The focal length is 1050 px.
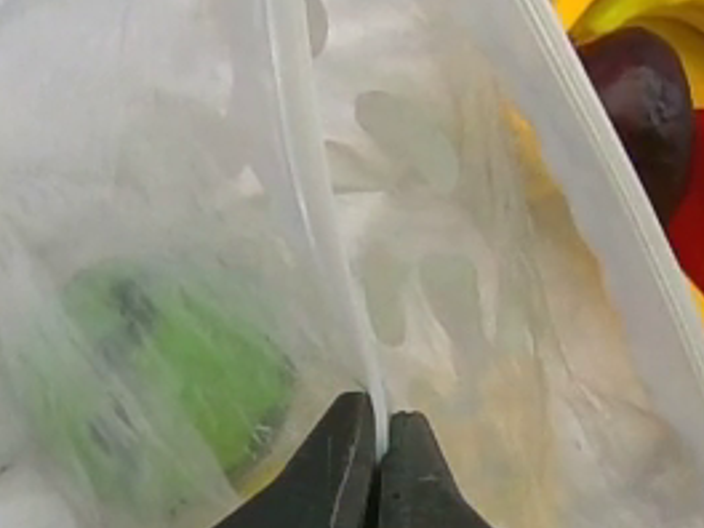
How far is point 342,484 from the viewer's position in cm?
11.0

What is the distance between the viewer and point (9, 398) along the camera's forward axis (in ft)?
1.147

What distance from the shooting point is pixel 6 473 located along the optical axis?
346 mm

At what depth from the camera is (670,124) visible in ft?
1.299

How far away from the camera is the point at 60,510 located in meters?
0.350

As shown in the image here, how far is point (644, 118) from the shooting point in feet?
1.284
